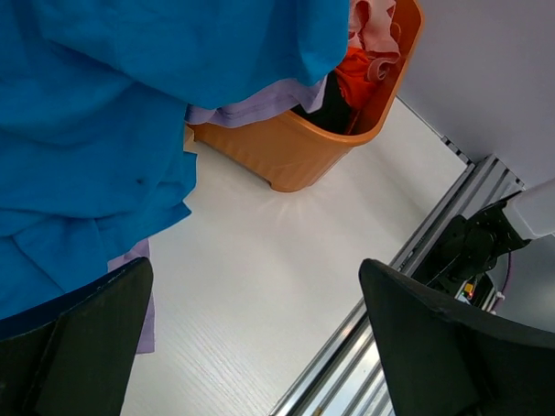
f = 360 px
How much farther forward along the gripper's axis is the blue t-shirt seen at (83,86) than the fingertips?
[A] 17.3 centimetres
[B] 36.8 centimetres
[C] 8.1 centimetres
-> [A] 17.3 centimetres
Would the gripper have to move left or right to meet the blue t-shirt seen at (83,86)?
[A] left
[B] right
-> [A] left
